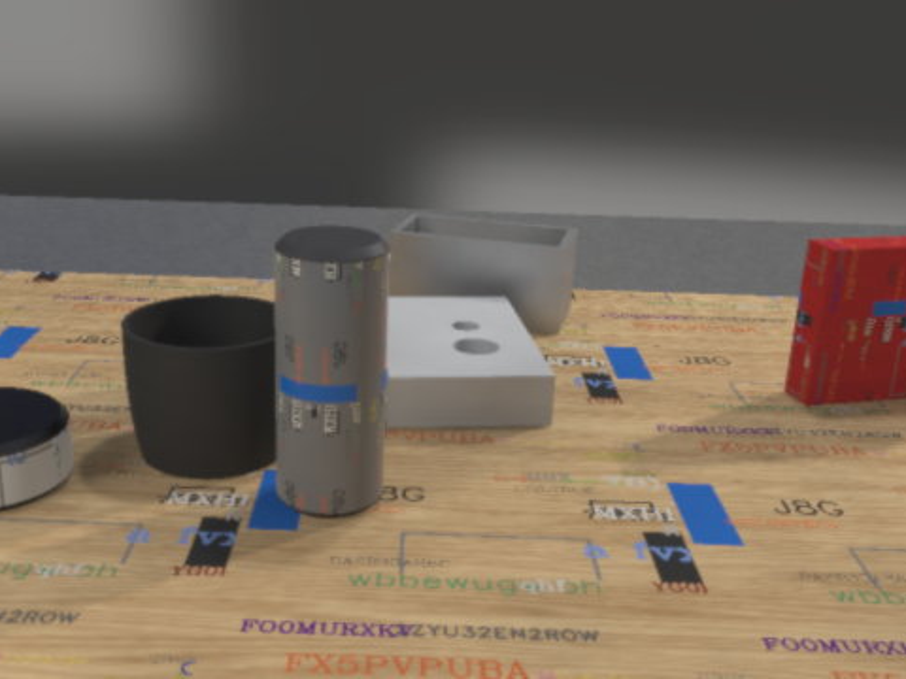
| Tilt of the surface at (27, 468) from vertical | 0 deg |
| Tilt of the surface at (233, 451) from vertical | 9 deg |
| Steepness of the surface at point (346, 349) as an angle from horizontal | 90 deg |
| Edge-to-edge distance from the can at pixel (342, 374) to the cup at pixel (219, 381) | 1.4 centimetres |
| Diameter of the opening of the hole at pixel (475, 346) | 3.0 centimetres |
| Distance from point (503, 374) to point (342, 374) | 15.6 centimetres |
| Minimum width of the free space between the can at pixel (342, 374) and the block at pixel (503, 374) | 6.4 centimetres |
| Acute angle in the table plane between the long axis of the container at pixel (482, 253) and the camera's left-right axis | 13 deg |
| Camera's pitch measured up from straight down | 71 deg |
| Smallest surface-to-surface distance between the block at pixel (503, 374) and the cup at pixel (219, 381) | 5.6 centimetres |
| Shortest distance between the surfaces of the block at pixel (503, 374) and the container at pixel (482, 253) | 2.3 centimetres |
